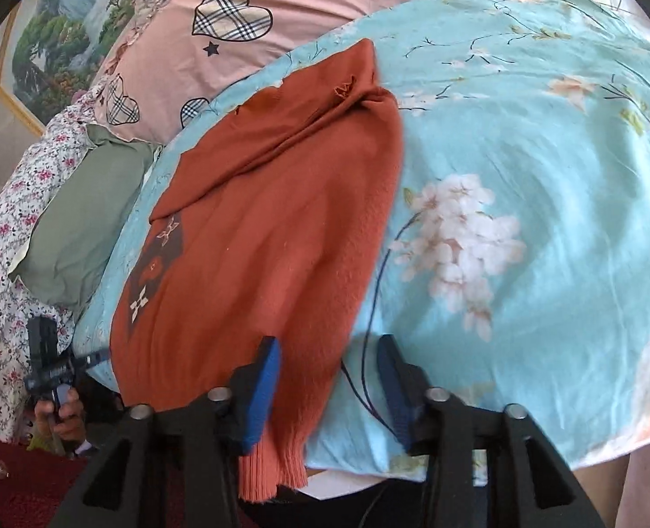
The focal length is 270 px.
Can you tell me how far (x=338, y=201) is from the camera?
0.174 m

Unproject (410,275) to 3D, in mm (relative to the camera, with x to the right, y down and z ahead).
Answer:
(42, 5, 130)

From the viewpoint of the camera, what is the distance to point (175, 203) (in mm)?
365

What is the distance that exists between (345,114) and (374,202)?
0.159 metres

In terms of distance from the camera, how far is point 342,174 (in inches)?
7.41

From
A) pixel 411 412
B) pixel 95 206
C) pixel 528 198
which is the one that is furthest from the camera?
pixel 95 206

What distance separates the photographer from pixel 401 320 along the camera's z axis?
12.3 centimetres

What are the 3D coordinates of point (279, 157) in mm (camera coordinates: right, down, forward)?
(-53, -125, 298)

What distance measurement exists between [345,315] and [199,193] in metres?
0.300

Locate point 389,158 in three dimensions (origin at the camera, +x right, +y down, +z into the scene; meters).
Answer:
(0.043, -0.071, 0.168)

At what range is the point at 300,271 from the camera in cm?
16.0

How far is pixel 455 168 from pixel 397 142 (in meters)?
0.048

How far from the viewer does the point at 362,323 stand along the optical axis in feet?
0.434

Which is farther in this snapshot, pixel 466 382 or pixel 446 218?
pixel 446 218

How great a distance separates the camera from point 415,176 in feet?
0.525

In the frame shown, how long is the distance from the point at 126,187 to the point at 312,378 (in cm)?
87.0

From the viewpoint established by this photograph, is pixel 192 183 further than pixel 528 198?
Yes

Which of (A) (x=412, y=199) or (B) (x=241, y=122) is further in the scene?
(B) (x=241, y=122)

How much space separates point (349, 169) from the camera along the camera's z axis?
186mm

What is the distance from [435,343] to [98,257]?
830mm

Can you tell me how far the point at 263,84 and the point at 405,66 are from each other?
0.382 m

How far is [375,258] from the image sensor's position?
0.141m

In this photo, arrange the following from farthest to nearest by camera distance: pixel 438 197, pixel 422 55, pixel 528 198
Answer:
pixel 422 55, pixel 438 197, pixel 528 198
